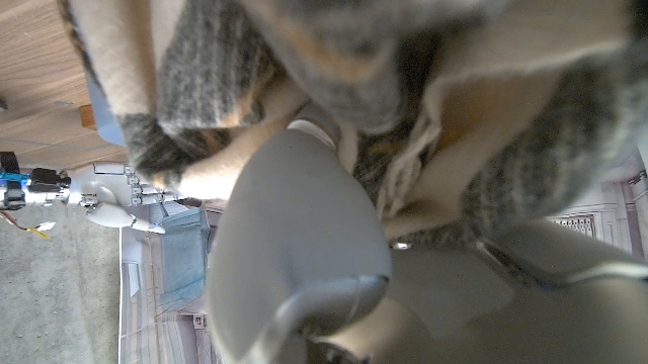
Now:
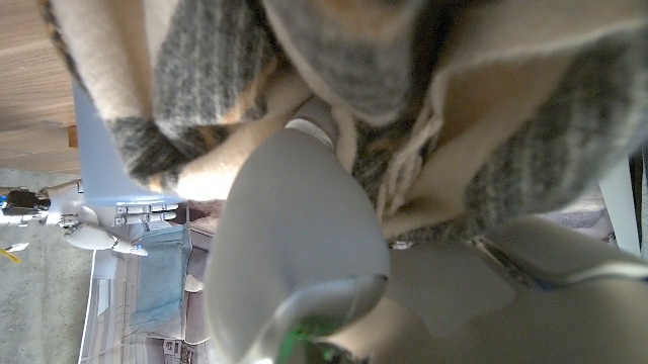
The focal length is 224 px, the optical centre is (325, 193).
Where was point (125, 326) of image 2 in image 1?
[156, 305]
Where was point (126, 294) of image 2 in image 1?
[153, 277]
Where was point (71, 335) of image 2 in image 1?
[109, 316]
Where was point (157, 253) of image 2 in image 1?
[177, 236]
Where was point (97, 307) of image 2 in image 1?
[129, 289]
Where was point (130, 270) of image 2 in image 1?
[154, 254]
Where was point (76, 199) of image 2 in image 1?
[93, 180]
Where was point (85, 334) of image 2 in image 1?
[121, 313]
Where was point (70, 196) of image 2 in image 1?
[88, 177]
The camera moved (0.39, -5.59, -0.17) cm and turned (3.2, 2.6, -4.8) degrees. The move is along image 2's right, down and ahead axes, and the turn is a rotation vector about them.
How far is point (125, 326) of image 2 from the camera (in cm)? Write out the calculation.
Match in image 1: (156, 305)
Lens distortion: small, but non-square pixels can throw off triangulation
Depth: about 85.3 cm
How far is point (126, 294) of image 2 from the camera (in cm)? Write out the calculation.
Match in image 1: (153, 277)
Lens distortion: small, but non-square pixels can throw off triangulation
Depth: about 86.7 cm
